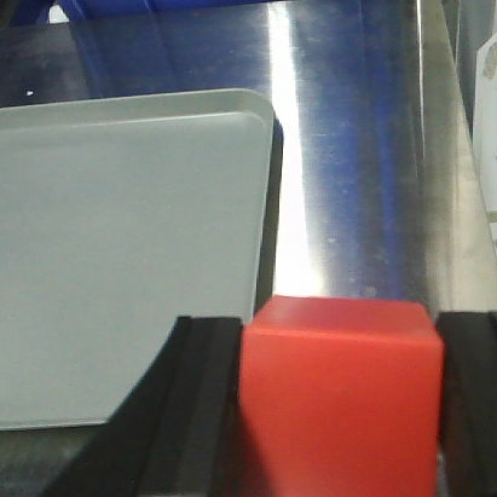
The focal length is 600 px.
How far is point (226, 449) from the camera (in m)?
0.085
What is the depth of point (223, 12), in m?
0.555
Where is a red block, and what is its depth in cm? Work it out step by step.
Pixel: (340, 376)
Edges: (240, 399), (439, 399)
Size in the image = 439 - 240 = 199 px
True size ≈ 3.2 cm
Depth = focal length · true size / size in the image = 600 · 3.2 / 199 = 9.6 cm
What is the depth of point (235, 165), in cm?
40.7
